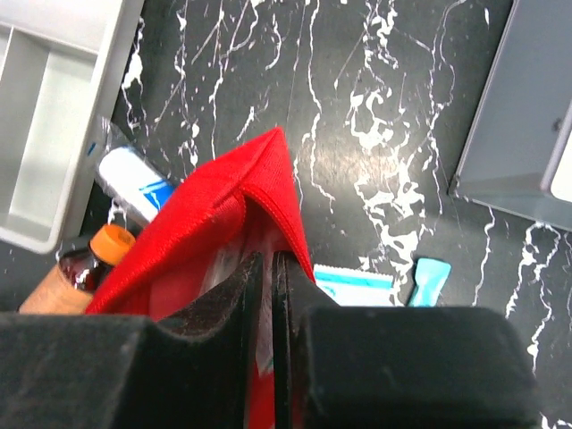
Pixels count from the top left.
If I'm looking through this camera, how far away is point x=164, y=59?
About 27cm
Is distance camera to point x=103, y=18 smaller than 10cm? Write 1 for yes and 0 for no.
0
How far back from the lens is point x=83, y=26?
About 27cm
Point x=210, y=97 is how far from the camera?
About 27cm
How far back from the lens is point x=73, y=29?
About 27cm
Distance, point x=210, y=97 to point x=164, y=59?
About 5cm
